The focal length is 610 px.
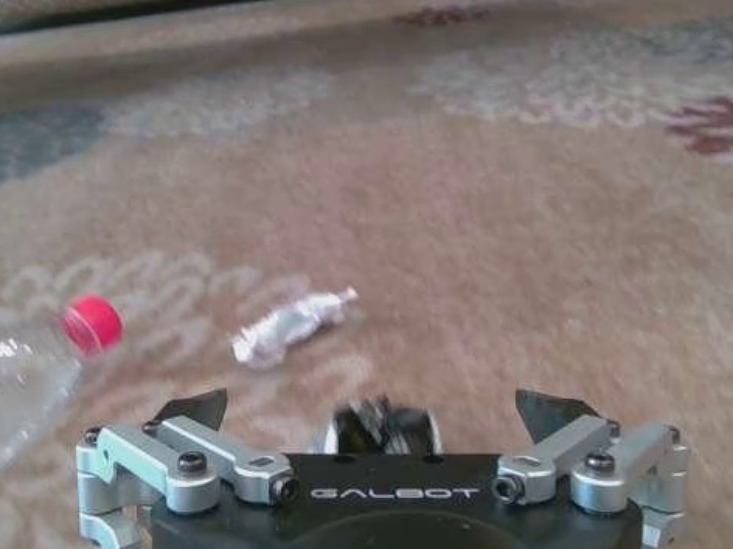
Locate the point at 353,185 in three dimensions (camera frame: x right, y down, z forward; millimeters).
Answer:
(-12, -80, 541)

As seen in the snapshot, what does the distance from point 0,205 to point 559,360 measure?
0.550 metres

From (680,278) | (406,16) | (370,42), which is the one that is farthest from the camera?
(406,16)

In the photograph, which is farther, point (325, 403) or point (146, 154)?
point (146, 154)

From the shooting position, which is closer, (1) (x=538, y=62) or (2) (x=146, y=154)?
(2) (x=146, y=154)

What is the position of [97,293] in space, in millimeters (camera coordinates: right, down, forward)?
(-192, 14, 426)

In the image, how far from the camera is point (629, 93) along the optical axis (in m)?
0.675

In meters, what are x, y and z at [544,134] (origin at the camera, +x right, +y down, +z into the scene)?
(0.173, -0.137, 0.597)

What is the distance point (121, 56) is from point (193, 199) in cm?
83.6

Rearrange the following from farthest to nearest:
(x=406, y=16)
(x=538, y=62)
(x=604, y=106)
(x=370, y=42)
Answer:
1. (x=406, y=16)
2. (x=370, y=42)
3. (x=538, y=62)
4. (x=604, y=106)

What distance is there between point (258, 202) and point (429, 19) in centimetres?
80.7

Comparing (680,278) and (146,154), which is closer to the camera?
(680,278)

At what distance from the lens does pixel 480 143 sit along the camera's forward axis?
594 mm

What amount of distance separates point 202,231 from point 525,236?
253 mm

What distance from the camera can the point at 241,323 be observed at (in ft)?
1.241

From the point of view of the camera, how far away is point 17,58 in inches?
53.43

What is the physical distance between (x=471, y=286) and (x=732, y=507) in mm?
185

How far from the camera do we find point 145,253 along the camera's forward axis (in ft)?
1.541

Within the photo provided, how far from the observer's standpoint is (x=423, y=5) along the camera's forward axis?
1.331 m

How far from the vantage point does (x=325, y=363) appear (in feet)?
1.104

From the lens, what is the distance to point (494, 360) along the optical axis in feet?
1.070

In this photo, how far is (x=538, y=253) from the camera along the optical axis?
0.412 meters

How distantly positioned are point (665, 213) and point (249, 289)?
29.9 cm
